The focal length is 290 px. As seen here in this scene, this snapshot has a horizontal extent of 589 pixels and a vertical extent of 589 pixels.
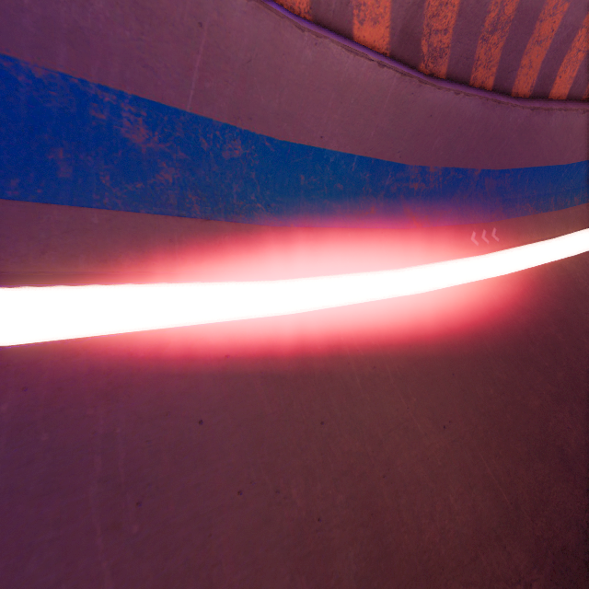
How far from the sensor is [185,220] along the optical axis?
15.2 ft

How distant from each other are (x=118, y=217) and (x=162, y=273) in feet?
3.10

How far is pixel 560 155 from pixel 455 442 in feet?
33.8

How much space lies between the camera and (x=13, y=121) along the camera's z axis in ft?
11.3

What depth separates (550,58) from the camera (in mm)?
7805

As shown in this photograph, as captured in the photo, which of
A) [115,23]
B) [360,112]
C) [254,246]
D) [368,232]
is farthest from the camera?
[368,232]

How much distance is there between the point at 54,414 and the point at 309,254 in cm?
451

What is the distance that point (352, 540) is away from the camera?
12.6 feet

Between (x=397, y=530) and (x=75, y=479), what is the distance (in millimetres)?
4123

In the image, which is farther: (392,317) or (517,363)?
(517,363)

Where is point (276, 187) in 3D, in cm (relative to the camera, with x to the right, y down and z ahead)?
(-34, -205, 563)

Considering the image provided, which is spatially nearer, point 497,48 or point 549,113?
point 497,48

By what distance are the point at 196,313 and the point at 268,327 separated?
48.0 inches

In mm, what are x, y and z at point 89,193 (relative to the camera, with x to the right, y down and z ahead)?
(-2719, -1338, 3910)

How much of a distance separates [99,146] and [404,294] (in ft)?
23.1

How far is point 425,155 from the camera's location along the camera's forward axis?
7.29 meters

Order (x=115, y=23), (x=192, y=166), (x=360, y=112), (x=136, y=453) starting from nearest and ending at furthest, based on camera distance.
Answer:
(x=136, y=453), (x=115, y=23), (x=192, y=166), (x=360, y=112)

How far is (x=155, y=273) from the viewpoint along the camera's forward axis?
4270 millimetres

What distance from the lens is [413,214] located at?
304 inches

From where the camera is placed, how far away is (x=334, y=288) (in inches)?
264

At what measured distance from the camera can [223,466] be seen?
360 cm

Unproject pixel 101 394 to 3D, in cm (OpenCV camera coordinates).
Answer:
(-223, 115, 340)
